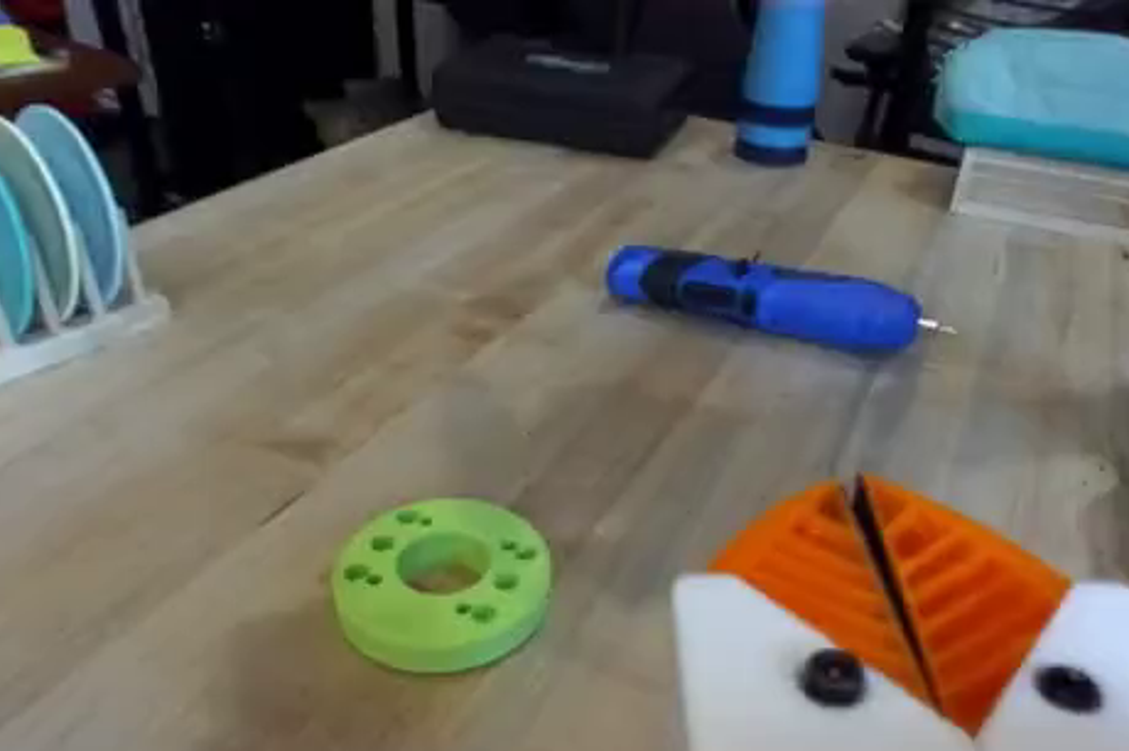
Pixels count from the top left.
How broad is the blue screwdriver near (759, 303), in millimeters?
roughly 42 mm
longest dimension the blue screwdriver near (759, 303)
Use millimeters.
roughly 203 mm
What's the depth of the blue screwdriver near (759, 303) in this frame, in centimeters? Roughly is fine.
roughly 57 cm
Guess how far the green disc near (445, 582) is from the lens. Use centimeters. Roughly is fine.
roughly 38 cm
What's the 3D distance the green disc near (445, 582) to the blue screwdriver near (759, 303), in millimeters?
roughly 289 mm
